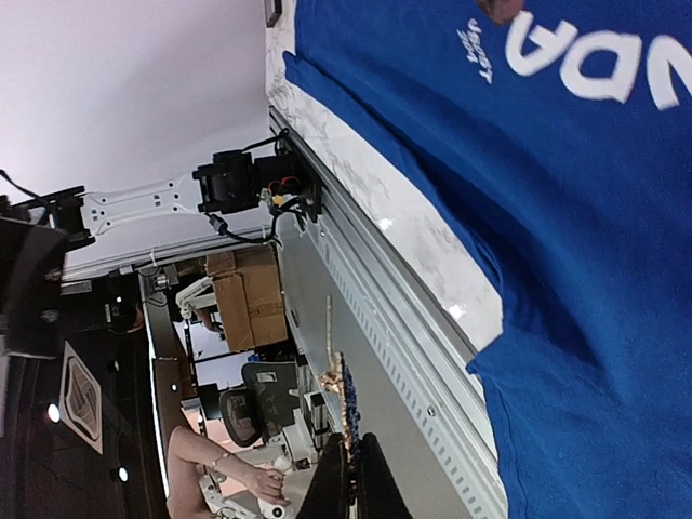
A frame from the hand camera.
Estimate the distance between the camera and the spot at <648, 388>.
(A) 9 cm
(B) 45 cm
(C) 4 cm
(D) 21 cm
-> (A)
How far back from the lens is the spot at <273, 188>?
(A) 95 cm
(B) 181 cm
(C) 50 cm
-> (C)
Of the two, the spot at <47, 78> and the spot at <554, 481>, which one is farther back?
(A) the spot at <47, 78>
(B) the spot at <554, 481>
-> (A)
